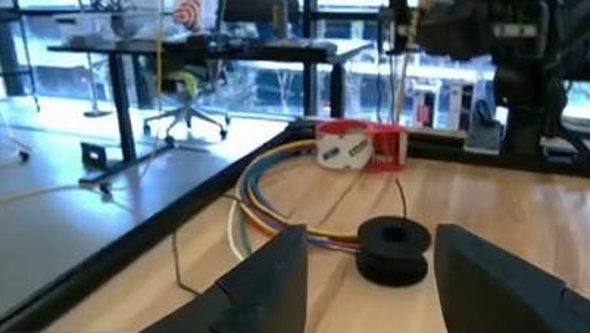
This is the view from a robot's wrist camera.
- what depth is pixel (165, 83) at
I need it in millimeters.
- I'd say 3537 mm.
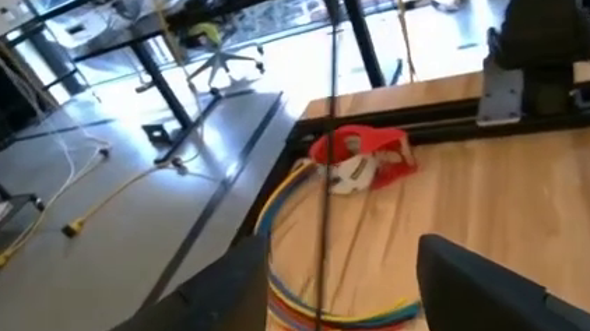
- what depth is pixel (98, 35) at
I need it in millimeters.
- I'd say 2488 mm.
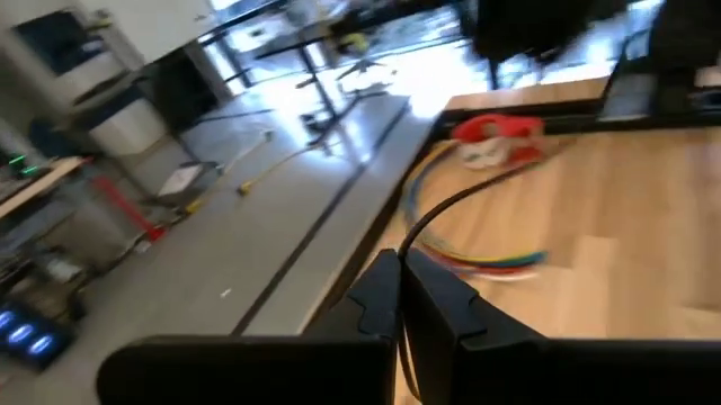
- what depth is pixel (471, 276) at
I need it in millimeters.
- I'd say 465 mm.
